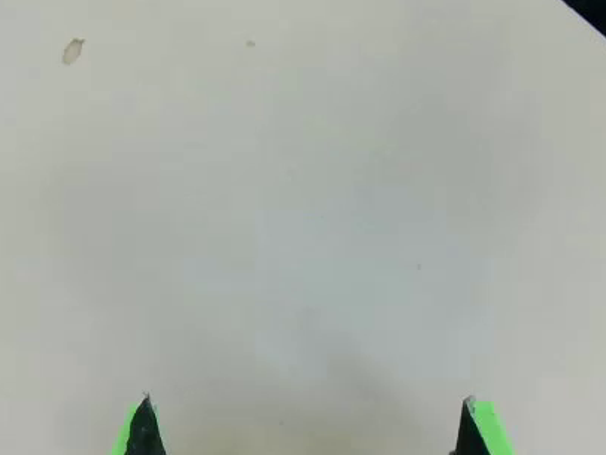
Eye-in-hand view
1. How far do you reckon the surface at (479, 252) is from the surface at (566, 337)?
Around 2.7 inches
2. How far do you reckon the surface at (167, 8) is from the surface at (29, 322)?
Around 7.1 inches
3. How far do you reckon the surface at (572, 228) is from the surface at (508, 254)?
Around 1.9 inches
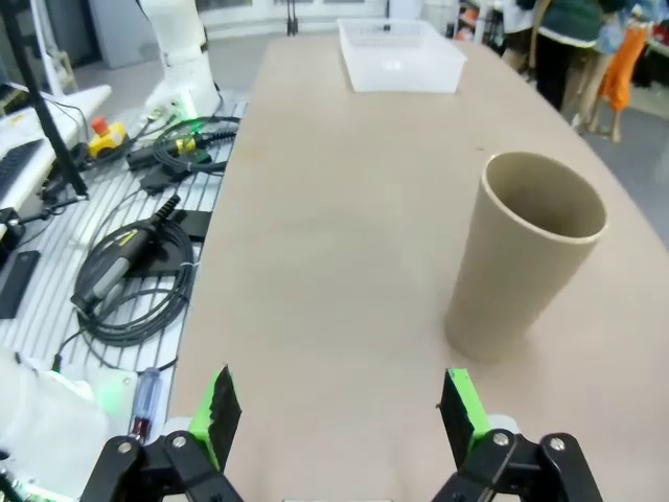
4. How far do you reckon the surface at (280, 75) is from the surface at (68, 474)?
Around 29.3 inches
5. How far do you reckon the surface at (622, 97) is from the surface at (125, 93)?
Around 155.9 inches
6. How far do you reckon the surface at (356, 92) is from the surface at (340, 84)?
Around 1.9 inches
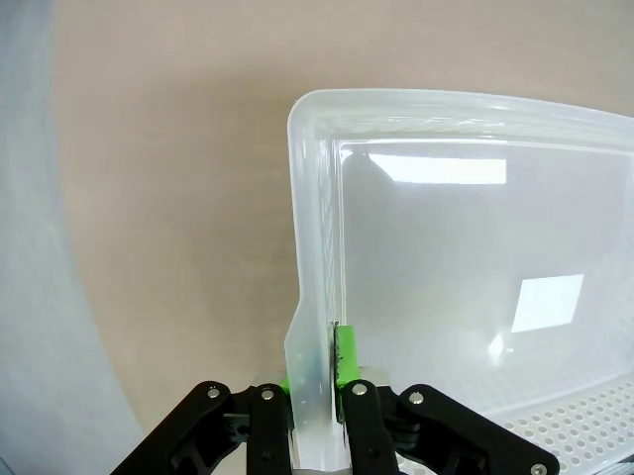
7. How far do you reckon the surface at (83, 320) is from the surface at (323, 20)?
Around 9.1 inches
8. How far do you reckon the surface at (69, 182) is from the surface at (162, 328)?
Around 4.1 inches
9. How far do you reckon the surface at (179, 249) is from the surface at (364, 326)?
Around 4.3 inches
